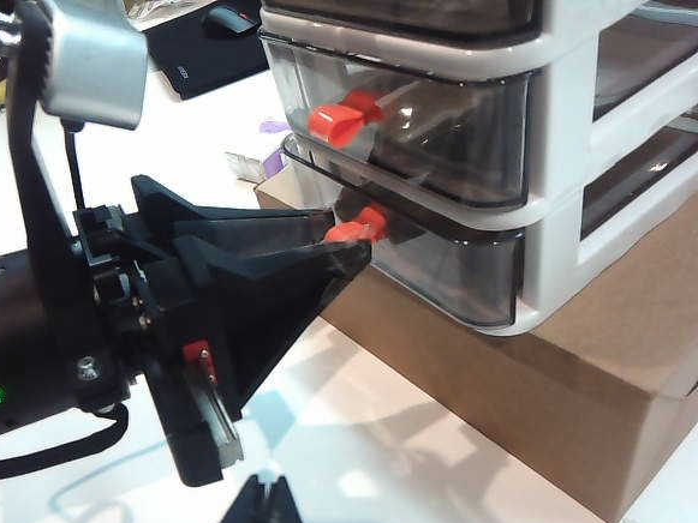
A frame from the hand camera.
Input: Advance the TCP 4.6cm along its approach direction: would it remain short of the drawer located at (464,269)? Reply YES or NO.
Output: YES.
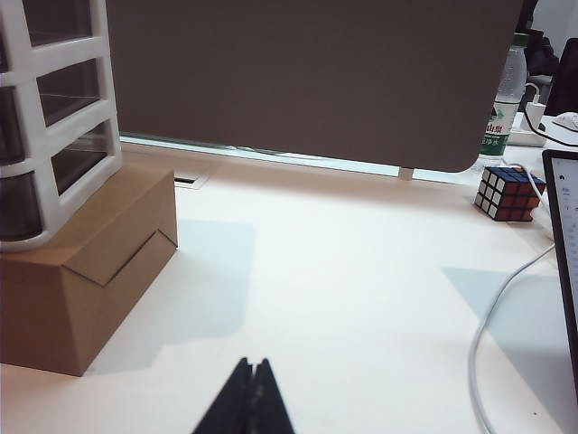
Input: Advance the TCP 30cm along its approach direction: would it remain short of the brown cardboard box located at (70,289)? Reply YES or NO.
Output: NO.
